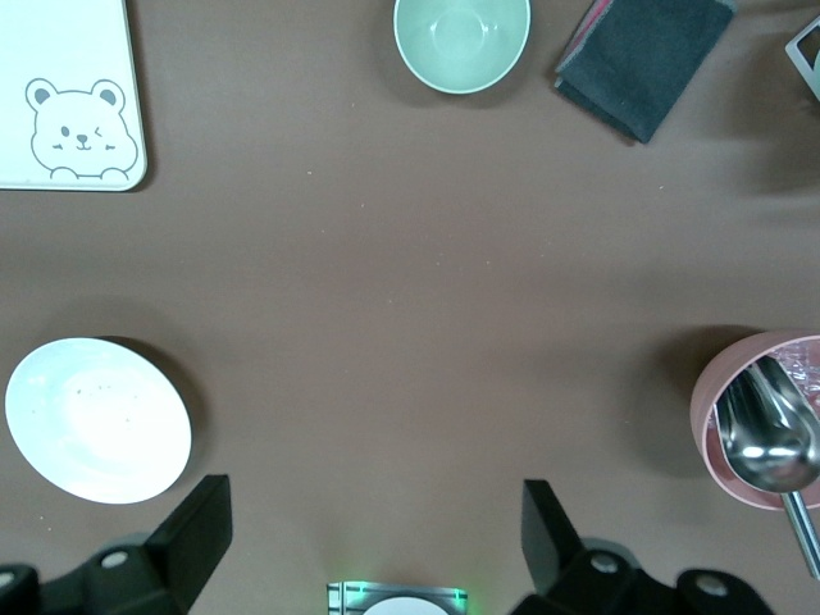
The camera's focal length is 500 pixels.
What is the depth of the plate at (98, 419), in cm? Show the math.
Actual span ≈ 22.9 cm
Edge pixels: (11, 377), (185, 464)
Span in pixels = √((185 − 11)² + (464 − 377)²) = 195 px
Depth = focal length × actual span ÷ span in pixels = 500 × 22.9 ÷ 195 = 58.7 cm
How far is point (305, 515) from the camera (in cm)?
66.3
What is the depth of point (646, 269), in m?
0.546
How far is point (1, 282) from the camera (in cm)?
58.3
